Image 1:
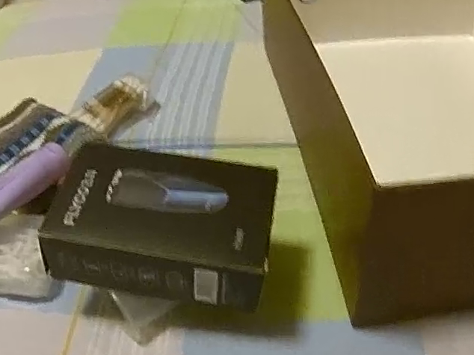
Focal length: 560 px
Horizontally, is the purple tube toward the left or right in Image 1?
left
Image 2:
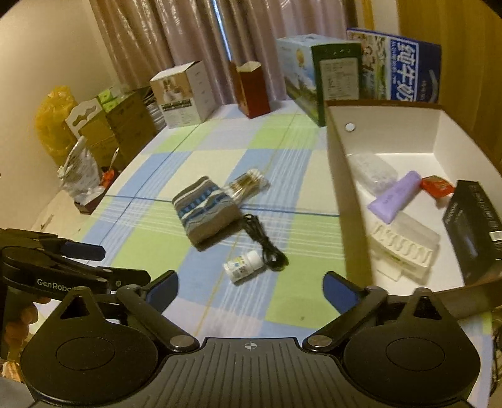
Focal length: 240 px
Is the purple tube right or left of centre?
right
